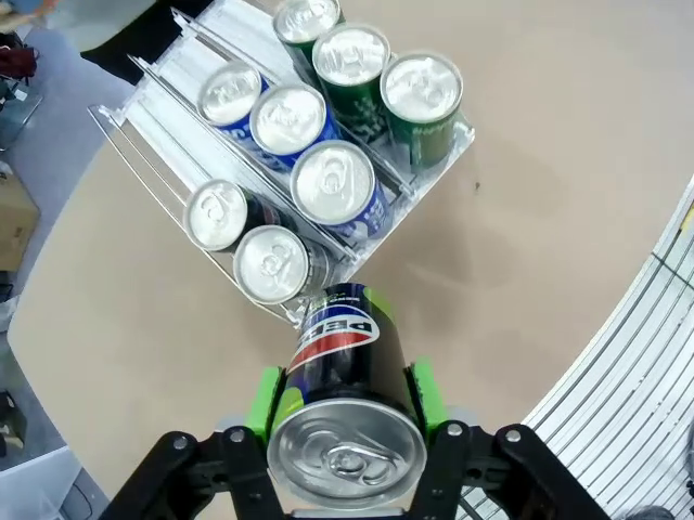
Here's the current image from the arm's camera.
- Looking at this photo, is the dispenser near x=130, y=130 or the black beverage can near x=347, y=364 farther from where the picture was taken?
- The dispenser.
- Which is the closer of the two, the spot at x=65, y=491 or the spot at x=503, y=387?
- The spot at x=503, y=387.
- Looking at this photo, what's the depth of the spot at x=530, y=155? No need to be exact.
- 35 centimetres.
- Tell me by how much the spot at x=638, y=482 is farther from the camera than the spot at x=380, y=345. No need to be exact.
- 27 centimetres.
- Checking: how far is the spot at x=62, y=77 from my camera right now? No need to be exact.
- 161 centimetres.
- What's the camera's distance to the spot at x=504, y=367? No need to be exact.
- 34 centimetres.
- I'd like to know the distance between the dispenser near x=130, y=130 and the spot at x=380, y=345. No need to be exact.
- 46 centimetres.
